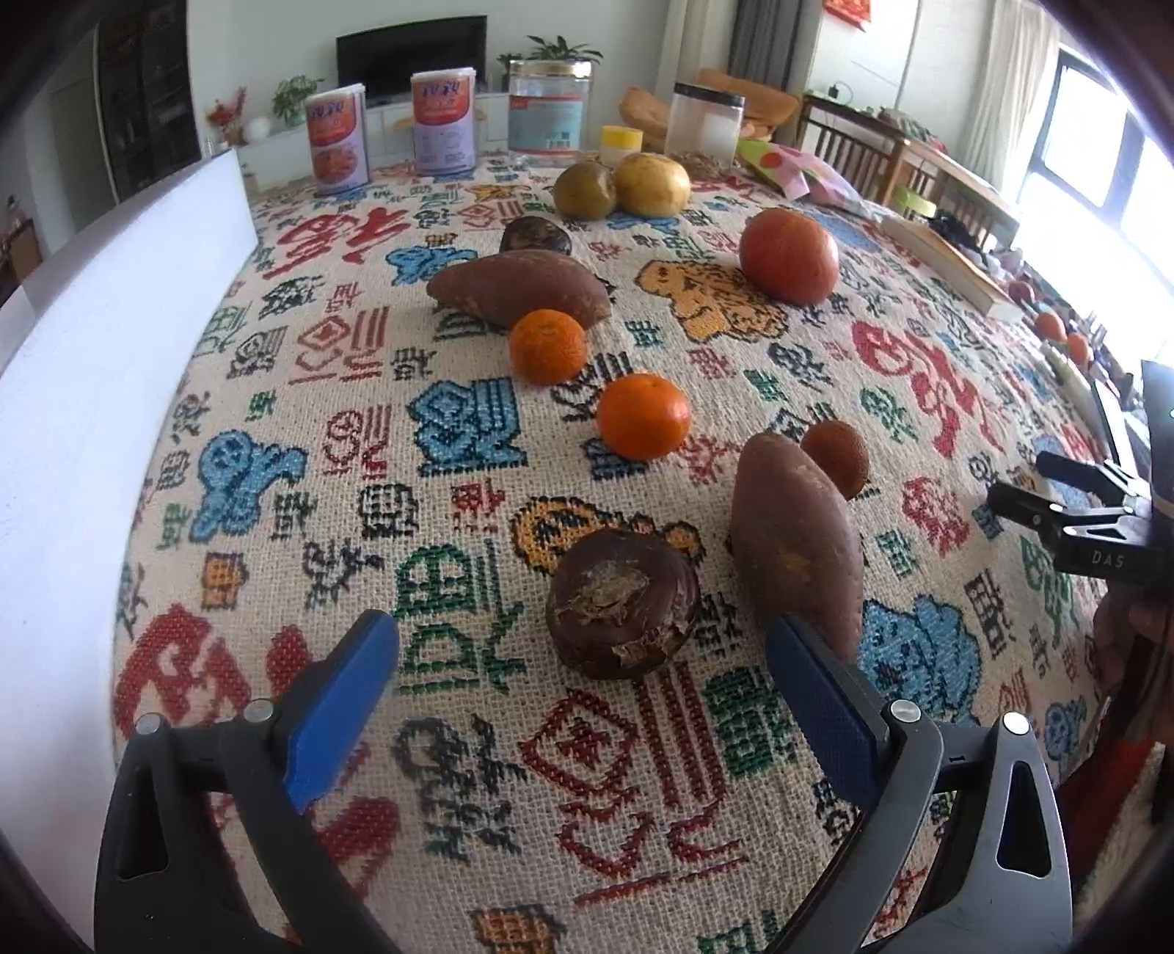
- I'd like to know the width of the dark fruit. Measure in mm. Just the number.
= 37
- Of the two, the table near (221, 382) and the dark fruit, which one is farther back?
= table
